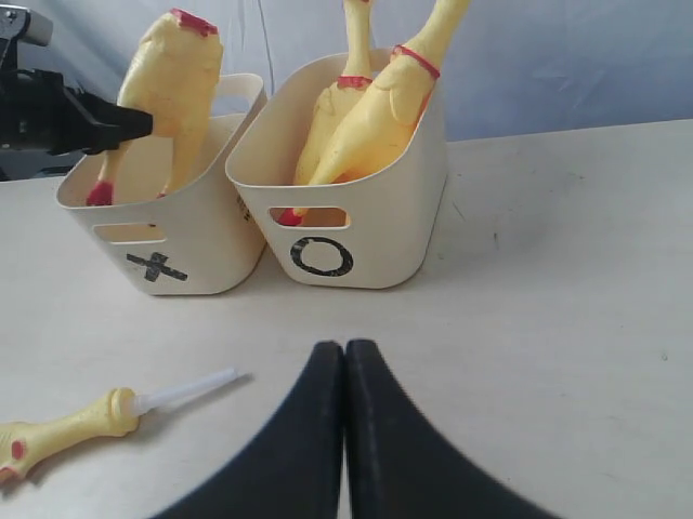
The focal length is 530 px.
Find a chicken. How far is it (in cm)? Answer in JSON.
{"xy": [374, 134], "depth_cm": 47.2}
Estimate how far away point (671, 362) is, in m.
0.40
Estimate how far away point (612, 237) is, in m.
0.50
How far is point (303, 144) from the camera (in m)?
0.62
